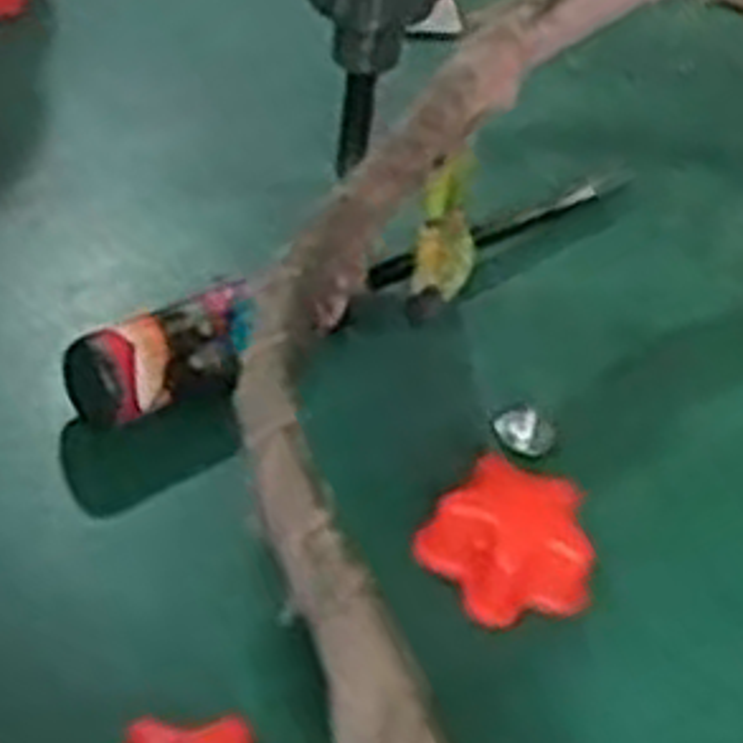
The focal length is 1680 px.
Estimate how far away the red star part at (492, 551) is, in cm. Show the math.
Endpoints: (411, 547), (593, 547)
Real size ≈ 2.8 cm
Apparent size = 593 - 411 = 182 px
Depth = focal length * real size / apparent size = 1680 * 2.8 / 182 = 25.8 cm
